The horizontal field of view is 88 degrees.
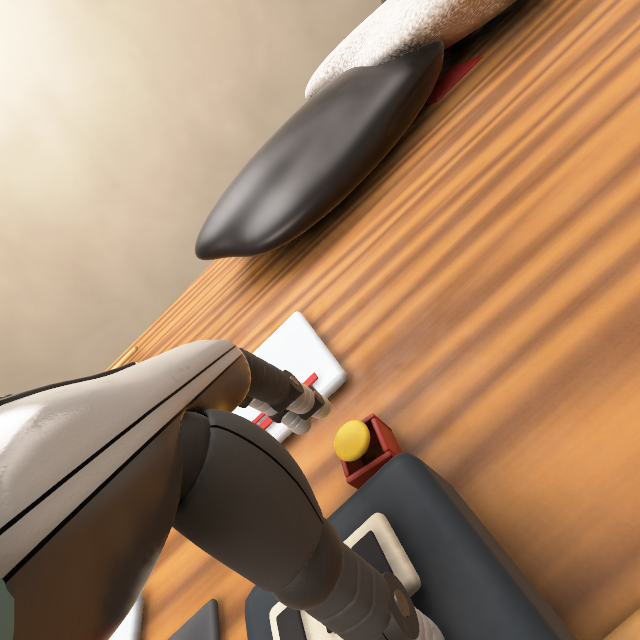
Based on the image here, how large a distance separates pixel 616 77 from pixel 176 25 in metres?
1.626

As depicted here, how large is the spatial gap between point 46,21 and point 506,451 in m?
1.893

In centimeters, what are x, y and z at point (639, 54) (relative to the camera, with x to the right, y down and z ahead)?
(30.7, -25.5, 31.7)

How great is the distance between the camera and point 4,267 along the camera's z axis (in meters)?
1.450

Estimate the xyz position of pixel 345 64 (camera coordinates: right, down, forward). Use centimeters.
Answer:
(5.0, -49.6, 64.1)

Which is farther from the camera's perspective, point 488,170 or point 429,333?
point 488,170

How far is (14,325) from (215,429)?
2.038 metres

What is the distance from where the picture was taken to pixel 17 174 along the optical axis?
1342mm

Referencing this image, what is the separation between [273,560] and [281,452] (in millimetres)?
24

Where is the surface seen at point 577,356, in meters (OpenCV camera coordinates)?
(0.148, 0.021, 0.190)

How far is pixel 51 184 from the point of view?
4.561 feet

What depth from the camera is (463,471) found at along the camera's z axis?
0.625ft

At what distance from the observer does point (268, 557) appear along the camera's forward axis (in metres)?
0.078

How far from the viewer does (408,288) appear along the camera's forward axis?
321 mm

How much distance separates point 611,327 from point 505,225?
0.442ft

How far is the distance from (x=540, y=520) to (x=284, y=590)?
0.451ft

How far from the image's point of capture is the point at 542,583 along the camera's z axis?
14.3 cm

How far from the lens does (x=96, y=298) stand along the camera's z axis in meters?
1.623

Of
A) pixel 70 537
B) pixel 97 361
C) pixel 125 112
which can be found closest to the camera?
pixel 70 537

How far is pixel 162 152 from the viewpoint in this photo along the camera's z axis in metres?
1.475

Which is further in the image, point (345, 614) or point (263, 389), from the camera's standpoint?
point (263, 389)

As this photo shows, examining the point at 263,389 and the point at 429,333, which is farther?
the point at 429,333

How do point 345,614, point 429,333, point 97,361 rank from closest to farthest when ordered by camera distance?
1. point 345,614
2. point 429,333
3. point 97,361
